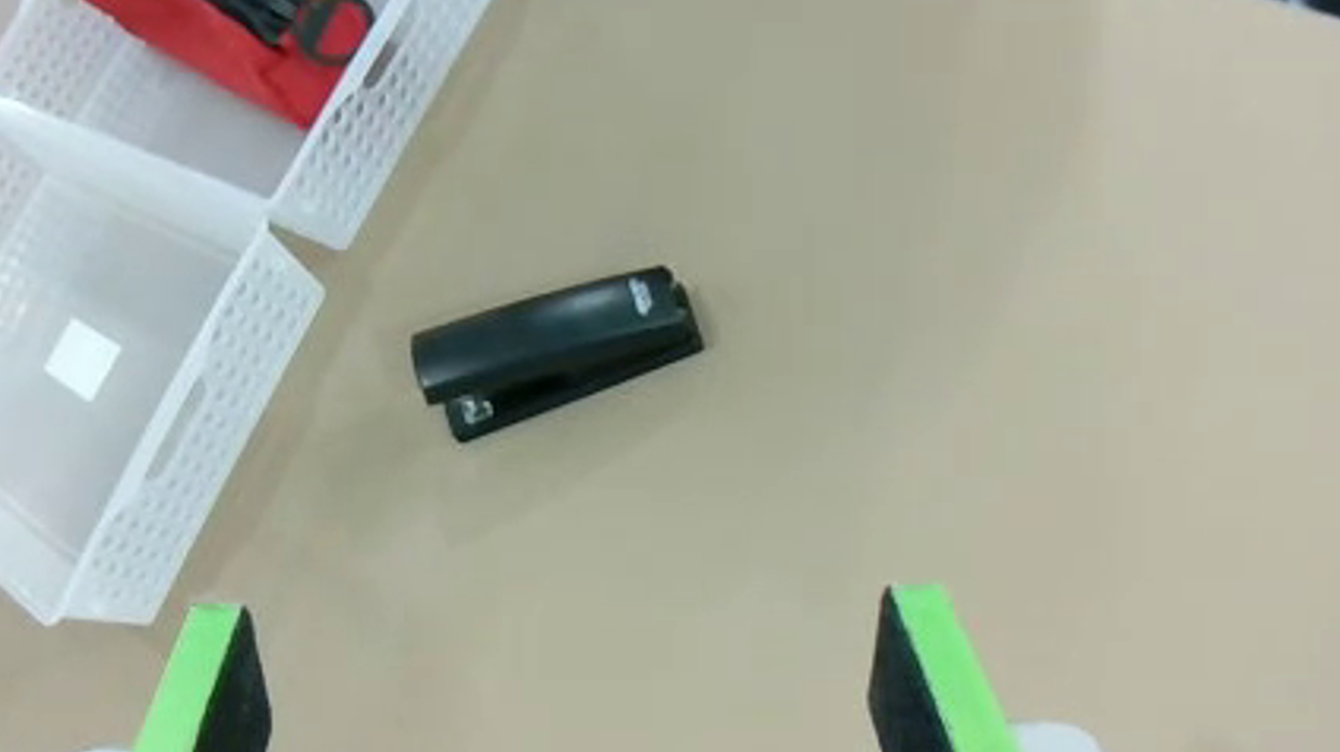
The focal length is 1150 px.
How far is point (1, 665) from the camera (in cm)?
56.3
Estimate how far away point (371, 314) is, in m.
0.558
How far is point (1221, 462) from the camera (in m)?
0.387
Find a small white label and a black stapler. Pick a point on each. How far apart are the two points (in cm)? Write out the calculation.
Small white label: pixel (83, 361), depth ≈ 61.8 cm
Black stapler: pixel (497, 368), depth ≈ 46.4 cm
Difference in the image plane ≈ 24.6 cm
Depth difference = 61.8 − 46.4 = 15.4 cm
Total distance = √(difference in the image plane² + depth difference²) = √(24.6² + 15.4²) = 29.0 cm
